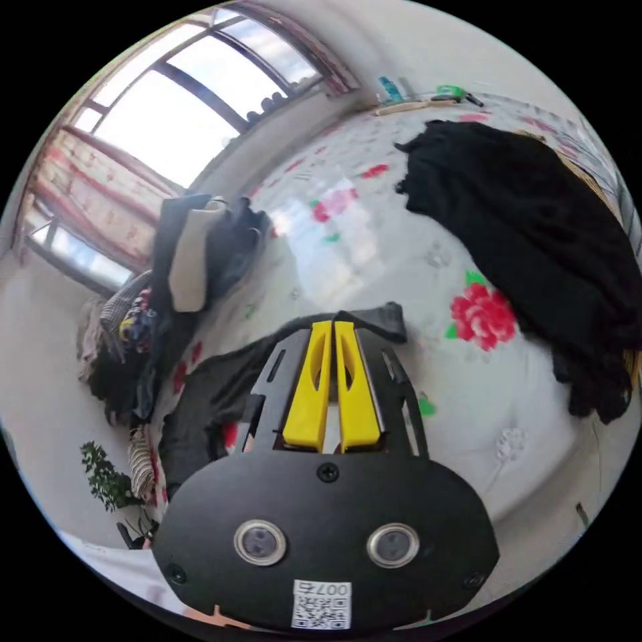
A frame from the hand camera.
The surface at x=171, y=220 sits 479 mm from the camera.
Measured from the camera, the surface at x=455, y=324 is 219 mm away.
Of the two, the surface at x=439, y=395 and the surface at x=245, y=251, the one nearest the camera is the surface at x=439, y=395.
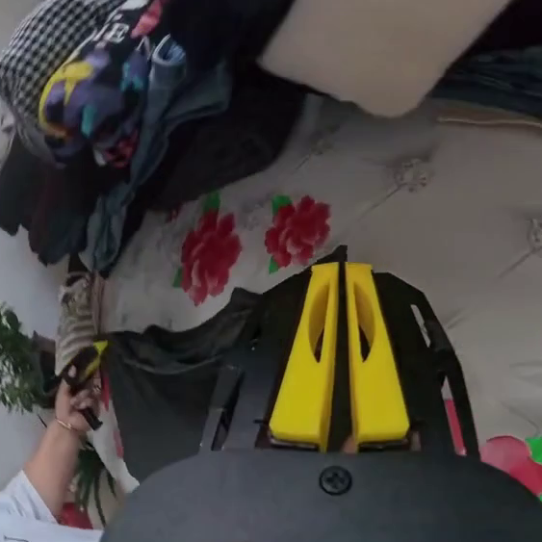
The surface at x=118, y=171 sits 435 mm from the camera.
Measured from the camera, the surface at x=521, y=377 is 150 mm away.
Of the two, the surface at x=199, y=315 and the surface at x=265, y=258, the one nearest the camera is the surface at x=265, y=258.
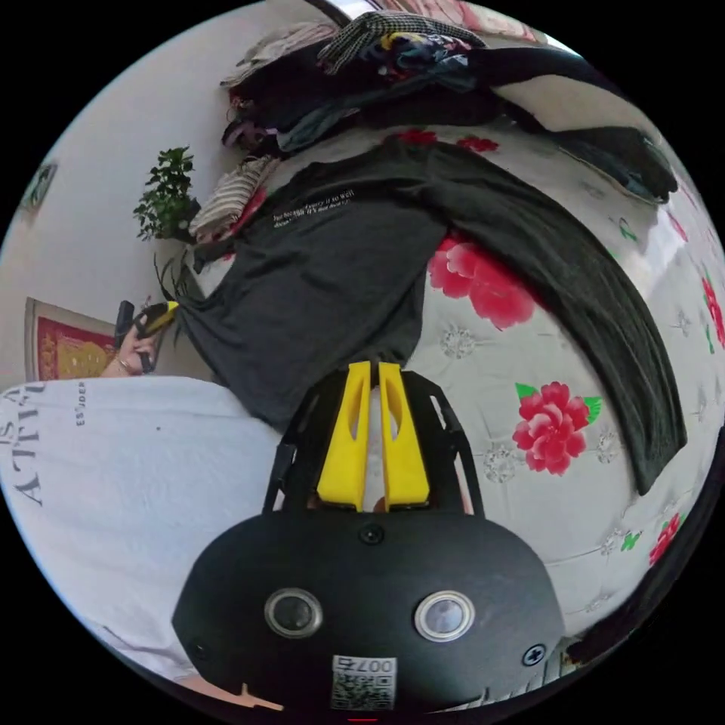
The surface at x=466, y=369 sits 244 mm from the camera.
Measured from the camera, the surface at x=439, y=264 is 281 mm away.
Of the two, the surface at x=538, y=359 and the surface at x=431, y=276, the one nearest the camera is the surface at x=538, y=359.
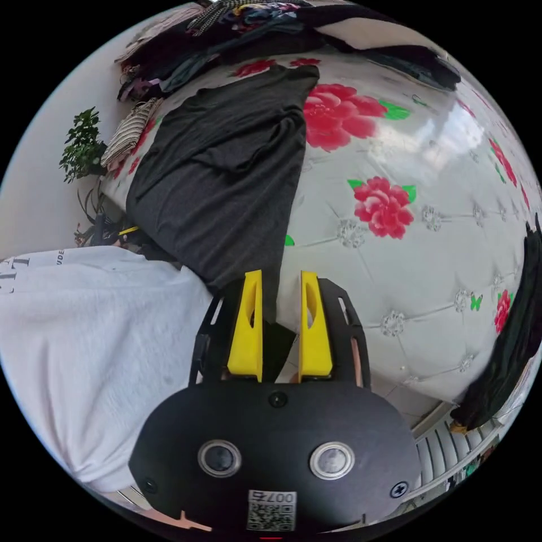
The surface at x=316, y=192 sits 238 mm from the camera.
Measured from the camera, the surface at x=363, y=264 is 217 mm away.
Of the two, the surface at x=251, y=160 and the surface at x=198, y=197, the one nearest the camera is the surface at x=251, y=160.
